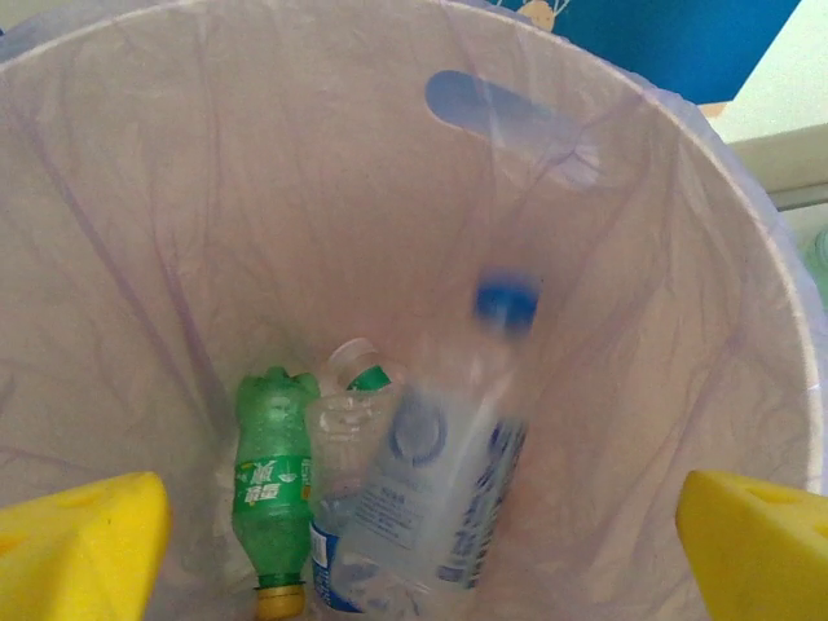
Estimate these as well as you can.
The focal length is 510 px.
Prompt: To move the bottle at (272, 511) away from the middle of the image, do I slide it left or right?
Response: Left.

Prompt: From the point of view of a person staring straight into this camera, is the bin at (249, 184) toward their right or left?
Response: Right.

Prompt: From the camera's view, if the gripper moved a little leftward, would the space between it and the bottle at (272, 511) get larger or smaller?
Response: Smaller.

